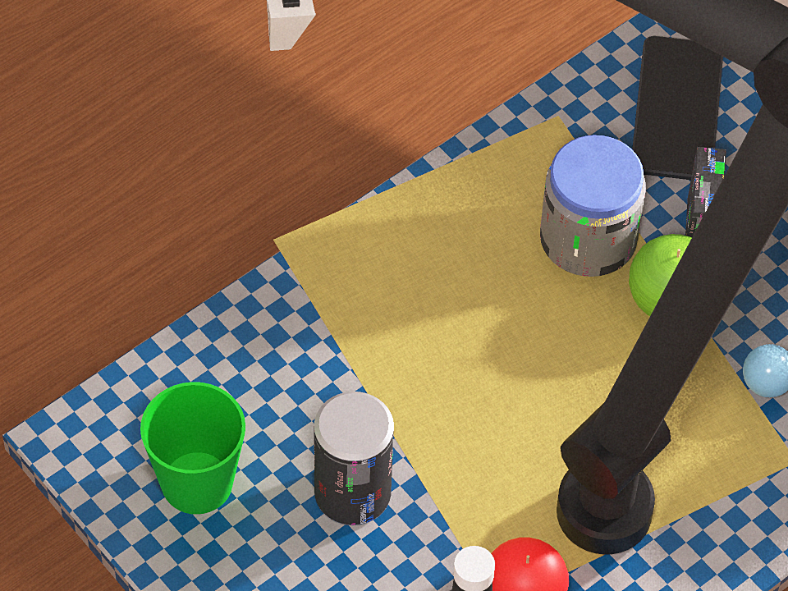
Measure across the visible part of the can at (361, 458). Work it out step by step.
Physical size ≈ 6.4 cm
Endpoints: (314, 458), (391, 458)
Size in the image = 391 - 314 = 77 px
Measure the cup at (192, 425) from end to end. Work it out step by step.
Physical size ≈ 11.4 cm
Endpoints: (174, 507), (203, 382)
Size in the image = sqrt((203 - 174)^2 + (507 - 382)^2) = 128 px
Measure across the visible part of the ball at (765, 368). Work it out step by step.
Physical size ≈ 4.5 cm
Endpoints: (765, 345), (765, 396)
Size in the image = 396 - 345 = 51 px
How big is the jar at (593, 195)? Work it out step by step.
Physical size ≈ 12.9 cm
Endpoints: (581, 275), (603, 137)
Size in the image = sqrt((603 - 581)^2 + (275 - 137)^2) = 140 px
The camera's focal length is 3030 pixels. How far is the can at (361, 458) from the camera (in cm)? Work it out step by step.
Distance from the camera = focal length * physical size / size in the image = 3030 * 6.4 / 77 = 251.8 cm
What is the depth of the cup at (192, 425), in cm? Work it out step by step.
Distance from the camera = focal length * physical size / size in the image = 3030 * 11.4 / 128 = 269.9 cm
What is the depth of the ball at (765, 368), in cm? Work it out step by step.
Distance from the camera = focal length * physical size / size in the image = 3030 * 4.5 / 51 = 267.4 cm
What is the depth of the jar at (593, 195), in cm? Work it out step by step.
Distance from the camera = focal length * physical size / size in the image = 3030 * 12.9 / 140 = 279.2 cm
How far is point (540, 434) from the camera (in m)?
2.646
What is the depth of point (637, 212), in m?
2.672
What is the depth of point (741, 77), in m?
2.856
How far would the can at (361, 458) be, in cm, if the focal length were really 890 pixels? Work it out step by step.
Distance from the camera = focal length * physical size / size in the image = 890 * 6.4 / 77 = 74.0 cm
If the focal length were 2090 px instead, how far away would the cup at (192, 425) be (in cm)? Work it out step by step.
Distance from the camera = focal length * physical size / size in the image = 2090 * 11.4 / 128 = 186.1 cm
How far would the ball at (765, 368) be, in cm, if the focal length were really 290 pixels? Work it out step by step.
Distance from the camera = focal length * physical size / size in the image = 290 * 4.5 / 51 = 25.6 cm
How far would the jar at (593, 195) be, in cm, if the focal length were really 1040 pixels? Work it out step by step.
Distance from the camera = focal length * physical size / size in the image = 1040 * 12.9 / 140 = 95.8 cm
